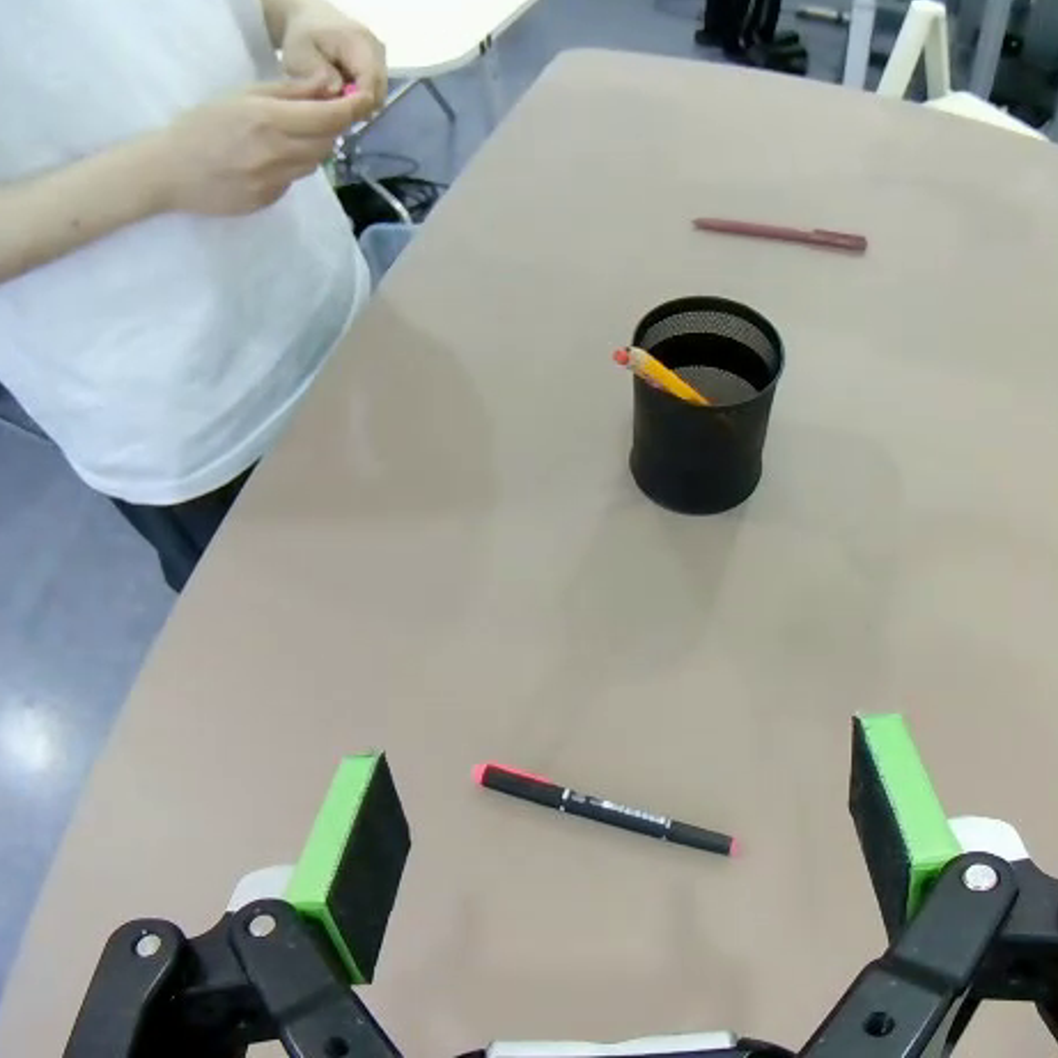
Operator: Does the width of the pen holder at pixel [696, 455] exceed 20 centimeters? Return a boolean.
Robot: false
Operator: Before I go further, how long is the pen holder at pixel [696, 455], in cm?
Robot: Maybe 12.6 centimeters.
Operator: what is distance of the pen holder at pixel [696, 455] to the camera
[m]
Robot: Looks like 0.451 meters.
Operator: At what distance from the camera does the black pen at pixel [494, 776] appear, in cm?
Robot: I'd estimate 40.4 centimeters.
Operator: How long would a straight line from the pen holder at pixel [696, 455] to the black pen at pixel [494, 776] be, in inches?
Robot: Straight line: 7.9 inches.
